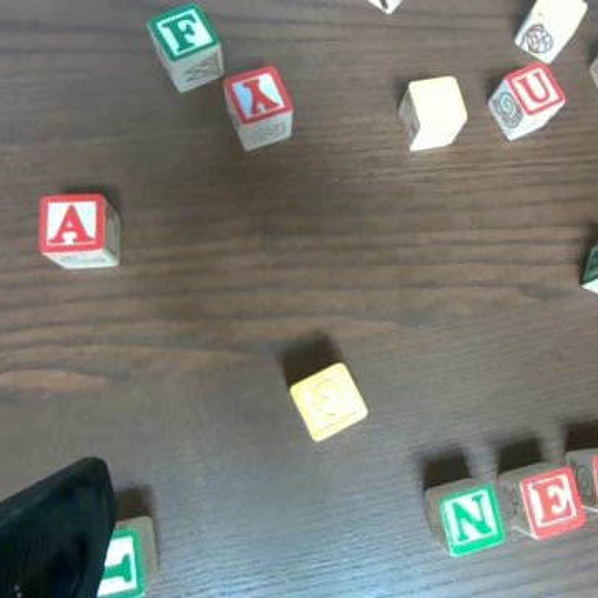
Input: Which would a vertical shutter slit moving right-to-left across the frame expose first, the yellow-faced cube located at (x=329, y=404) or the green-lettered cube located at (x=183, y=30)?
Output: the yellow-faced cube
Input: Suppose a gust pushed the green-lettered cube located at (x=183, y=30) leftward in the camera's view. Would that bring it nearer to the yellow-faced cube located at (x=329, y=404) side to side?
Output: no
